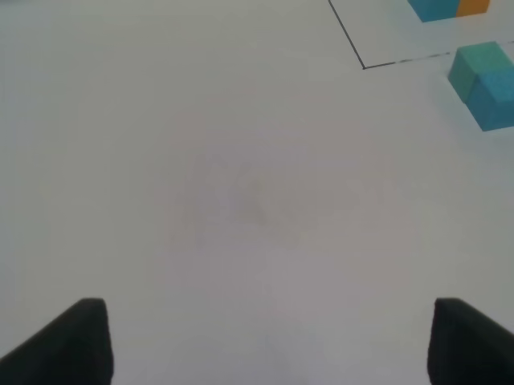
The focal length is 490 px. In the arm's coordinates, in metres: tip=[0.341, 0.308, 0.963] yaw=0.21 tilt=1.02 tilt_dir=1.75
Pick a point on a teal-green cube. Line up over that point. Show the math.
Teal-green cube: pixel (484, 58)
Where the gripper would land: below the image
Gap right in the image ≈ 0.227 m
Gap up in the image ≈ 0.335 m
Image right, in the arm's axes = (cos(yaw), sin(yaw)) = (cos(0.21), sin(0.21)) = (0.978, 0.208)
Image up, in the arm's axes = (-sin(yaw), cos(yaw)) = (-0.208, 0.978)
Move = gap right × image right + gap up × image up = 0.227 × (0.978, 0.208) + 0.335 × (-0.208, 0.978) = (0.152, 0.375) m
Target = tip + move = (0.341, 0.308) + (0.152, 0.375) = (0.493, 0.683) m
Length of the move = √(0.152² + 0.375²) = 0.405 m
Lined up already (within 0.02 m)? 0.405 ≥ 0.02, so no
